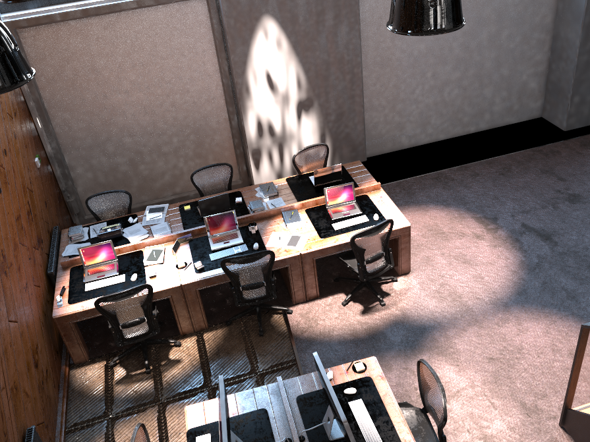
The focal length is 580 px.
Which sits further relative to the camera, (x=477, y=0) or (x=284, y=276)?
(x=477, y=0)

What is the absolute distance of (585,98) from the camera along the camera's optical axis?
9622mm

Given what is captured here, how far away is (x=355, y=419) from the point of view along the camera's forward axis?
4772 millimetres

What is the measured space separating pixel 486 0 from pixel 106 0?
559cm

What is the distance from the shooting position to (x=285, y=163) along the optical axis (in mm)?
9126

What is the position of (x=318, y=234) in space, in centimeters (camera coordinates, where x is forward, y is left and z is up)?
(693, -27, -16)

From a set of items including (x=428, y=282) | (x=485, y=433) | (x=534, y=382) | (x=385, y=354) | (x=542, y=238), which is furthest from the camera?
(x=542, y=238)

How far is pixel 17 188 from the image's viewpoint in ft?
21.4

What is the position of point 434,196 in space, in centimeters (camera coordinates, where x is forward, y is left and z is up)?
(865, -208, 36)

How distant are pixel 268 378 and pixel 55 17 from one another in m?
5.21

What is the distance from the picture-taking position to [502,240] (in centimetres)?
763

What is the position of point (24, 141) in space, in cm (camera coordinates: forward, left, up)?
(731, 335, 98)

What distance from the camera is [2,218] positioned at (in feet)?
18.9

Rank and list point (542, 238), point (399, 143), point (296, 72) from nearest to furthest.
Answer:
point (542, 238), point (296, 72), point (399, 143)

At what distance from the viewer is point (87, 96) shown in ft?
26.6

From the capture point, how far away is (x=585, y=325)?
4574 millimetres

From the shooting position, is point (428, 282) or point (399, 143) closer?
point (428, 282)

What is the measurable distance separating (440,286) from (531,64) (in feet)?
16.1

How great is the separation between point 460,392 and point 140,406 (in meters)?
3.24

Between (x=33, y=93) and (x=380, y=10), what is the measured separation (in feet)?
16.4

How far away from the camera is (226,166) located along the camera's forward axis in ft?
26.3

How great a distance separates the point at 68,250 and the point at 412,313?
13.8 feet

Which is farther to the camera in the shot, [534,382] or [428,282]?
[428,282]
